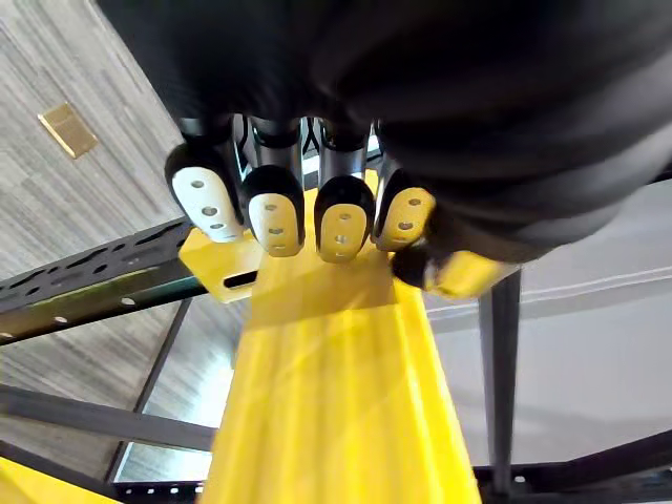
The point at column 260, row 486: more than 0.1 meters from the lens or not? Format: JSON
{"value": false}
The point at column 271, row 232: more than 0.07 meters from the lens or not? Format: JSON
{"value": true}
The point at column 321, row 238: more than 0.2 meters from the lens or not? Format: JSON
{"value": false}
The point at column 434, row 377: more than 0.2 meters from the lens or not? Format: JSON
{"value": false}
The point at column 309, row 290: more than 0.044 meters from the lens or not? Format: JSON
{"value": true}
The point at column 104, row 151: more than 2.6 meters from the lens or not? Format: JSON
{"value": false}
